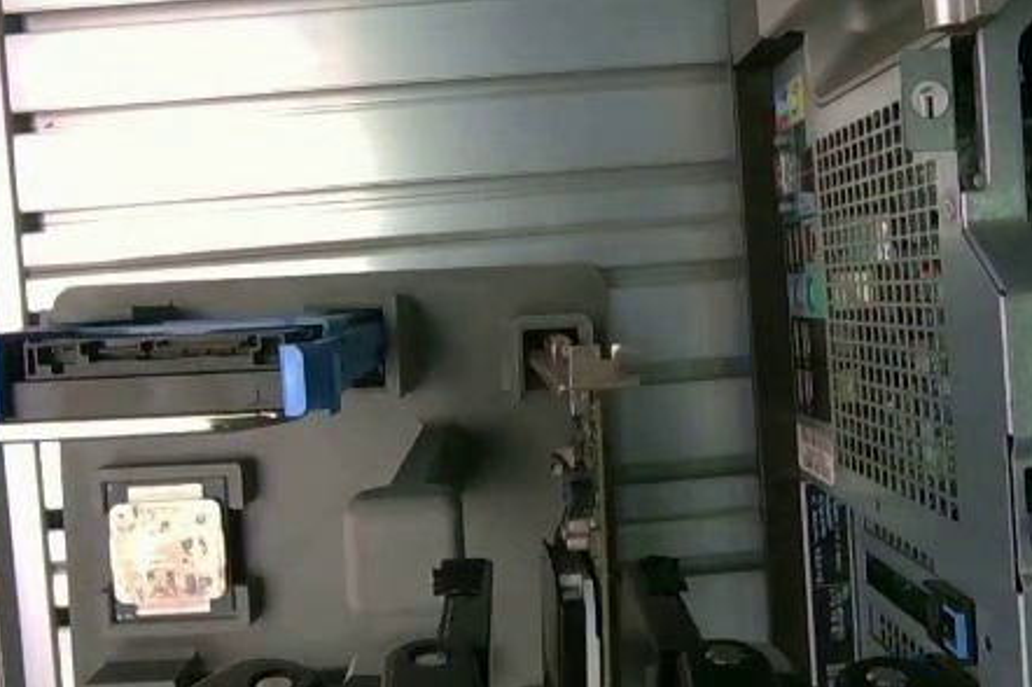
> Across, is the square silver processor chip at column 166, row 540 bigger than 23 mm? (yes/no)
yes
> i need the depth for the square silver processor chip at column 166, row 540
~34.7 cm
